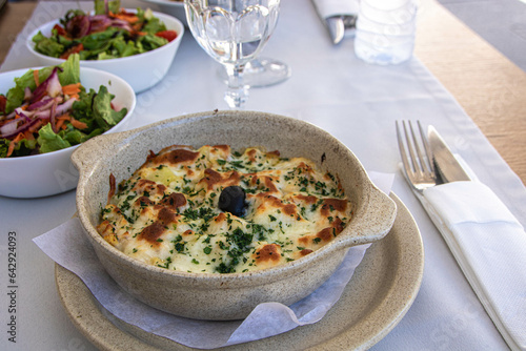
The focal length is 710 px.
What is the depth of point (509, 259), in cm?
43.5
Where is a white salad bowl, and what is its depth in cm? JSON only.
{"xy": [127, 65], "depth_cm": 61.4}
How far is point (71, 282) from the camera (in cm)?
41.9
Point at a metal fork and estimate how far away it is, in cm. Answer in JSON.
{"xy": [417, 158], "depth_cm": 53.1}
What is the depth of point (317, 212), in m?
0.453
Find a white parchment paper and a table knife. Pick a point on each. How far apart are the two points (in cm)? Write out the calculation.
White parchment paper: pixel (188, 327), depth ≈ 40.6 cm
Table knife: pixel (445, 159), depth ≈ 52.0 cm
Difference in the image plane ≈ 20.1 cm
Depth difference = 52.0 − 40.6 = 11.4 cm
Distance = √(difference in the image plane² + depth difference²) = √(20.1² + 11.4²) = 23.1 cm
